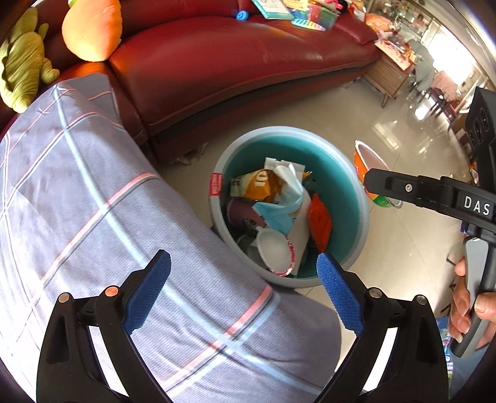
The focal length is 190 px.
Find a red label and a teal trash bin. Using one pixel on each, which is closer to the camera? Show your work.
Red label: pixel (216, 179), depth: about 22.9 cm
Teal trash bin: pixel (338, 186), depth: about 30.1 cm
Depths: 22.9 < 30.1
Answer: red label
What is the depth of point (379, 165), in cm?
14.6
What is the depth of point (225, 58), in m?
0.39
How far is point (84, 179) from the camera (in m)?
0.14
